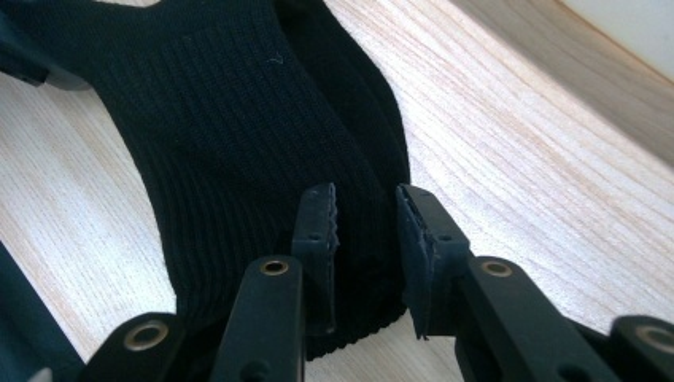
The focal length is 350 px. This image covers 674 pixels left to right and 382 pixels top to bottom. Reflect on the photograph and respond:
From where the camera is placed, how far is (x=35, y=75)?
0.098 m

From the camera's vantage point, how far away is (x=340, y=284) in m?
0.096

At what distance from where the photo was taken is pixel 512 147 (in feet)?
0.403

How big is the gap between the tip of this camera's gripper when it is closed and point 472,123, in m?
0.053

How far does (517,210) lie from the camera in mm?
119

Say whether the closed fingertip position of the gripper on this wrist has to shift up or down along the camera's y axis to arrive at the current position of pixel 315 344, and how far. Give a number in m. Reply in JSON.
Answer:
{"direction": "down", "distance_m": 0.036}

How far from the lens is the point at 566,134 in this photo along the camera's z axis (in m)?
0.121

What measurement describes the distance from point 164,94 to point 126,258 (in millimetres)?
70

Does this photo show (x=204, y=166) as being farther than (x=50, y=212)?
No

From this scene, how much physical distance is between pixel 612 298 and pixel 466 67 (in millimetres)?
93

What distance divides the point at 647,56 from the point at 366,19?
0.097m

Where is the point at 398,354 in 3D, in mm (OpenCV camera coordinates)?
(21, 55, 117)

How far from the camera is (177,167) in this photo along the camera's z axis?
0.109 meters

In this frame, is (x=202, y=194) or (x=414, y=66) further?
(x=414, y=66)

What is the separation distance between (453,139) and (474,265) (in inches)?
2.68

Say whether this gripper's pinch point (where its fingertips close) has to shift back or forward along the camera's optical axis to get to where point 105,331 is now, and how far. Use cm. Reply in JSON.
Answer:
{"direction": "forward", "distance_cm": 1.8}

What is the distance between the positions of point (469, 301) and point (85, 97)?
16.8 centimetres

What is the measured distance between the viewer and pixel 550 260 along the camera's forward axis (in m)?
0.116

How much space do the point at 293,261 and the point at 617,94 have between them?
0.129 meters

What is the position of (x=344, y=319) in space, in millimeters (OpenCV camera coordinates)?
(2, 35, 95)

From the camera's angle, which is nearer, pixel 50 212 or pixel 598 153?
pixel 598 153

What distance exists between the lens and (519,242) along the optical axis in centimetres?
11.8

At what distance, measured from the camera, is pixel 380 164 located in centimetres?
10.6

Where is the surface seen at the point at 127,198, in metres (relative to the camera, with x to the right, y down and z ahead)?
(-0.084, 0.003, 0.138)

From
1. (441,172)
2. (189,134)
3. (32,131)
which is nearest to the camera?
(189,134)

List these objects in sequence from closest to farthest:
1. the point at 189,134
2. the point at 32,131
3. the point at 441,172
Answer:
the point at 189,134 < the point at 441,172 < the point at 32,131

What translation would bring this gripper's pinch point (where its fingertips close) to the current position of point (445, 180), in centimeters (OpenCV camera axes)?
(3.0, -1.0, 1.2)
